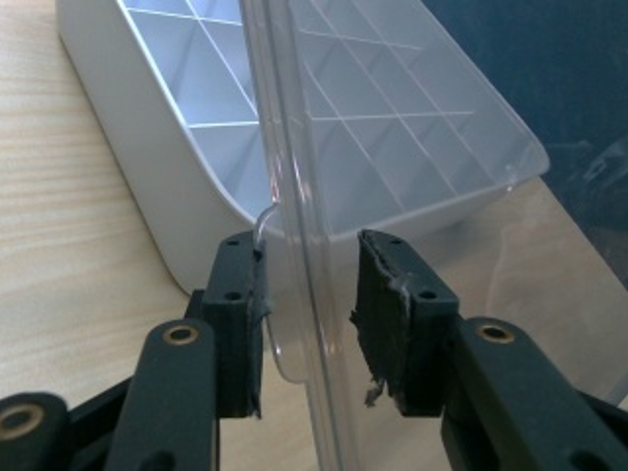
box (x, y) - <146, 126>
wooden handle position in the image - no wooden handle visible
